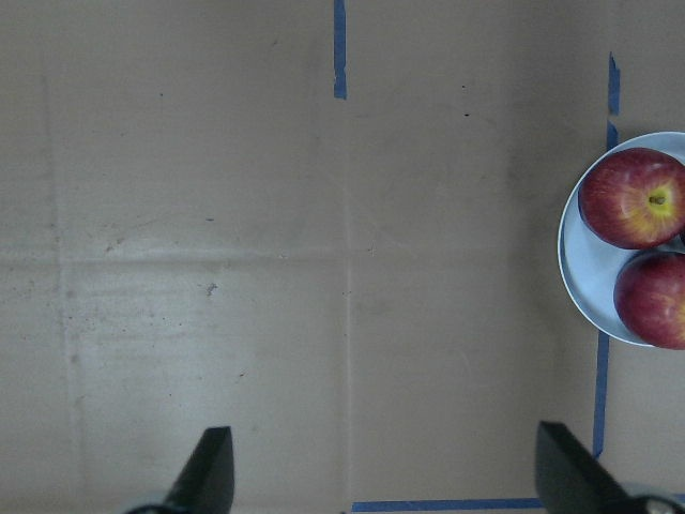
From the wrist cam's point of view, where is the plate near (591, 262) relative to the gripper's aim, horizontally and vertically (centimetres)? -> 20 cm to the right / 3 cm up
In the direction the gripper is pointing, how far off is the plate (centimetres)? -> Around 28 cm
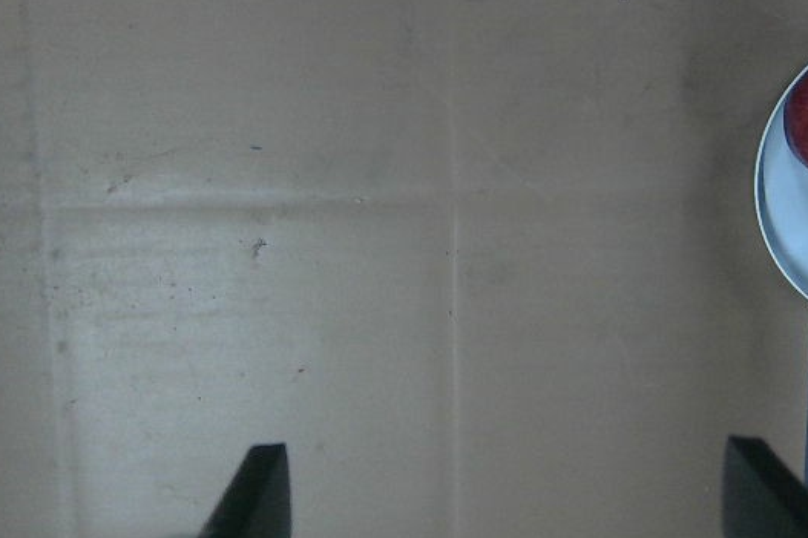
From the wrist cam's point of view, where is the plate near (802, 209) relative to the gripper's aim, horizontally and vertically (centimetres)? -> 20 cm to the right / 3 cm up
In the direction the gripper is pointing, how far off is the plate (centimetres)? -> Around 28 cm
